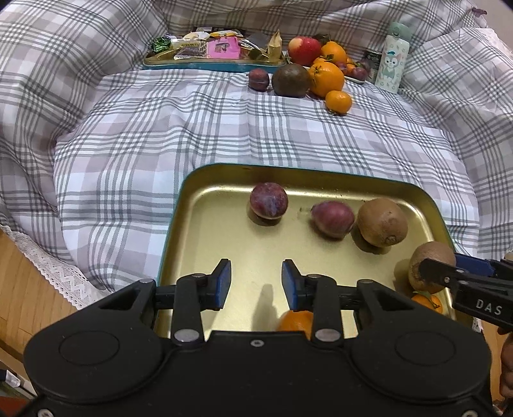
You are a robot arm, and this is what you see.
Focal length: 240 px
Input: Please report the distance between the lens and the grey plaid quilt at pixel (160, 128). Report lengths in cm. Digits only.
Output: 29.2
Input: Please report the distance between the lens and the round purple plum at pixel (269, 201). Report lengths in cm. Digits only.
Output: 22.8
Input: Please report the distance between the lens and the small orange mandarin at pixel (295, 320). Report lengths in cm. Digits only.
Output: 15.6
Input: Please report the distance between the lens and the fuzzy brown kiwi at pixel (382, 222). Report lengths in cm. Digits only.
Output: 21.4
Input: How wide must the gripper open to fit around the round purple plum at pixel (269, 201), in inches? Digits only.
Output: 1.5
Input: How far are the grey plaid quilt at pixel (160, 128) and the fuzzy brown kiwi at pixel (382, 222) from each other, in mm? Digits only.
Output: 293
